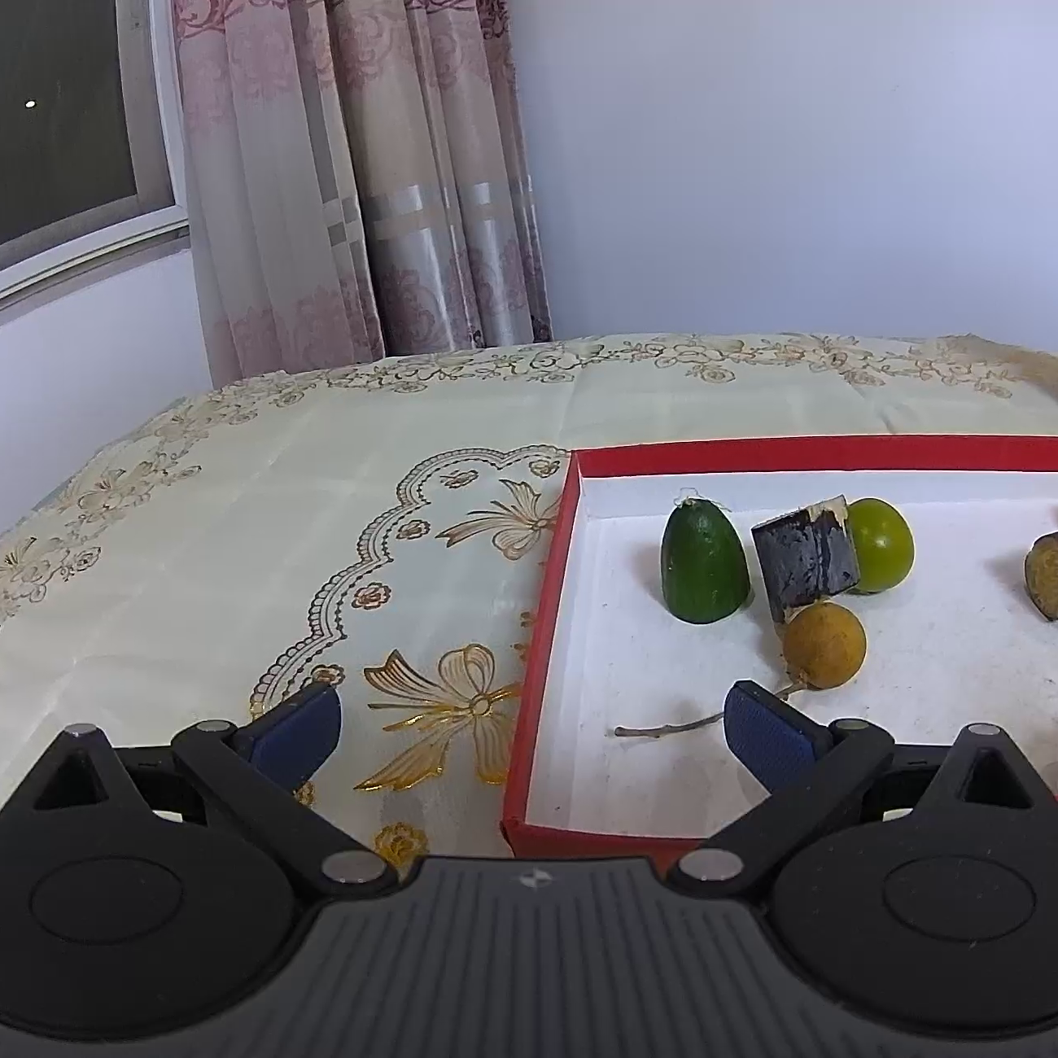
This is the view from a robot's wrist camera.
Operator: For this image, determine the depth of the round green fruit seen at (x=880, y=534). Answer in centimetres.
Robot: 20 centimetres
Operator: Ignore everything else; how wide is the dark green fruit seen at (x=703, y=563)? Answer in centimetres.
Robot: 3 centimetres
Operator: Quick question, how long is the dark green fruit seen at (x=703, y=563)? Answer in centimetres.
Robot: 4 centimetres
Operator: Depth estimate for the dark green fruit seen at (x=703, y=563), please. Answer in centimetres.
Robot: 20 centimetres
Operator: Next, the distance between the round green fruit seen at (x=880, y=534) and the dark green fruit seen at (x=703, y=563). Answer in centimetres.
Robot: 7 centimetres
